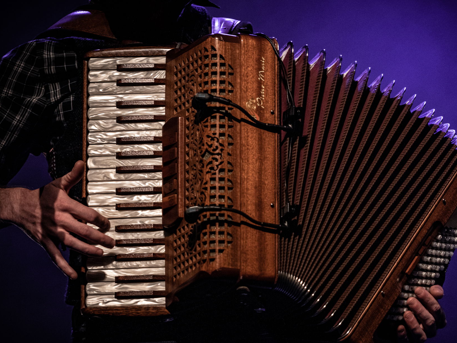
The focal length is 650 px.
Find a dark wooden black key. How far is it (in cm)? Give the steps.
Position in the image: (139, 279)
Opposite edges: (115, 279), (165, 278)
Size in the image = √((165 − 115)² + (279 − 278)²) = 50 px
True size ≈ 7.4 cm
Distance from the camera = focal length × true size ÷ size in the image = 650 × 7.4 ÷ 50 = 96.2 cm
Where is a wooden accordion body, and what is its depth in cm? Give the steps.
Position in the image: (316, 169)
Opposite edges: (85, 137), (455, 247)
Size in the image = √((455 − 85)² + (247 − 137)²) = 386 px
True size ≈ 60.0 cm
Distance from the camera = focal length × true size ÷ size in the image = 650 × 60.0 ÷ 386 = 101.0 cm
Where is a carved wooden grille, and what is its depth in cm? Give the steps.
Position in the image: (205, 160)
Opposite edges: (200, 266), (206, 47)
Size in the image = √((206 − 200)² + (266 − 47)²) = 219 px
True size ≈ 31.5 cm
Distance from the camera = focal length × true size ÷ size in the image = 650 × 31.5 ÷ 219 = 93.5 cm
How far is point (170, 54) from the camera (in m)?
1.005
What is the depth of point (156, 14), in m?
1.109
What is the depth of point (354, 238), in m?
1.088
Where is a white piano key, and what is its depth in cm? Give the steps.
Position in the image: (120, 273)
Opposite edges: (85, 276), (165, 269)
Size in the image = √((165 − 85)² + (276 − 269)²) = 80 px
True size ≈ 12.0 cm
Distance from the camera = focal length × true size ÷ size in the image = 650 × 12.0 ÷ 80 = 97.5 cm
